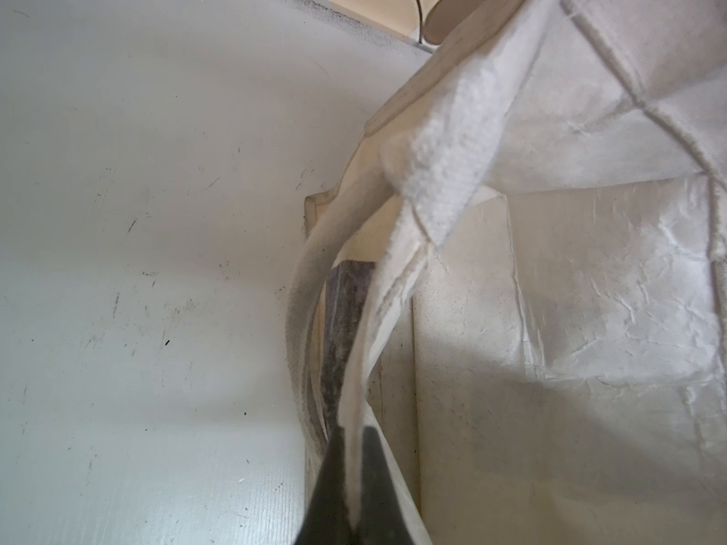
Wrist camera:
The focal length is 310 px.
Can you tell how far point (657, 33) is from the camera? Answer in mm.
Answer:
~99mm
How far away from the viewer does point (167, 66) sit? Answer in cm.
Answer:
~32.8cm
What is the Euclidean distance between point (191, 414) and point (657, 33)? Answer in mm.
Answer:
~342mm
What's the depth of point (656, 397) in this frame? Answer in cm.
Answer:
~22.7cm
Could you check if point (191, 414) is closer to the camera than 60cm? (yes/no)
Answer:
Yes
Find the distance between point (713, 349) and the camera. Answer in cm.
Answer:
~19.8cm
